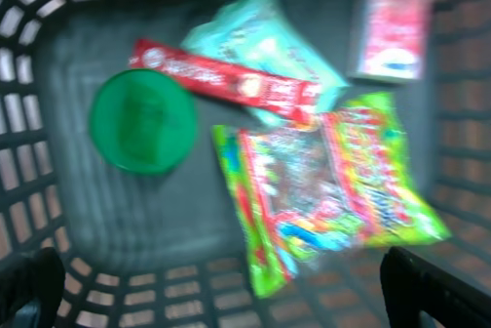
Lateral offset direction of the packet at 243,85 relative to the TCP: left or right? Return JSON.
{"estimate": "right"}
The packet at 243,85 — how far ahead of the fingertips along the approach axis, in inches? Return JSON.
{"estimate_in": 7.3}
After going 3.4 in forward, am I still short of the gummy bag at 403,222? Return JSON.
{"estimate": true}
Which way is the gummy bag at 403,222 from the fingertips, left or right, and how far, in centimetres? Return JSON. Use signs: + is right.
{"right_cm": 14.7}
